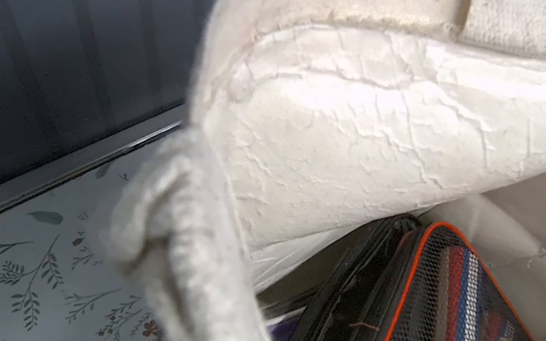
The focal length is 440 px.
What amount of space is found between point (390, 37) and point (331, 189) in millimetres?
52

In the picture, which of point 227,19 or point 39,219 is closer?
point 227,19

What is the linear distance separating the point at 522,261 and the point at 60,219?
1.235 feet

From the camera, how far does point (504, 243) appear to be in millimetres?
252

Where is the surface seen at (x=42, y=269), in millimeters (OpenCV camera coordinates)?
(-193, 79, 381)

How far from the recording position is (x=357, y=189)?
159 mm

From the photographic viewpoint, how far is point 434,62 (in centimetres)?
13.7

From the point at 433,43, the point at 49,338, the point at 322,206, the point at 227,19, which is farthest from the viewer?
the point at 49,338

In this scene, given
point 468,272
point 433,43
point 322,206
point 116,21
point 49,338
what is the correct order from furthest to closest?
point 116,21
point 49,338
point 468,272
point 322,206
point 433,43

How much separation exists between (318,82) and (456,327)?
156 mm

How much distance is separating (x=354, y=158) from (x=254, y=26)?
56mm

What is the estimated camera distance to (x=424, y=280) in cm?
21.5

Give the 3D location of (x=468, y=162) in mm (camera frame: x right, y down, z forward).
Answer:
(74, -3, 159)

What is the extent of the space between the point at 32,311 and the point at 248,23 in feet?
1.105

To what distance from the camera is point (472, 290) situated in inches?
9.14

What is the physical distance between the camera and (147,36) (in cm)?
43.5

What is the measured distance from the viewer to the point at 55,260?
0.386m

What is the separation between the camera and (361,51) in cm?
13.2

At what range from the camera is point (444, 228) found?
0.763ft

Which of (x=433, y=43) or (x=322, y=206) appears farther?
(x=322, y=206)

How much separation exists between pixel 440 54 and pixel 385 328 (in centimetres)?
11.3

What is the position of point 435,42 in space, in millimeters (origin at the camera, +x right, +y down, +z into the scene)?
(50, -36, 134)
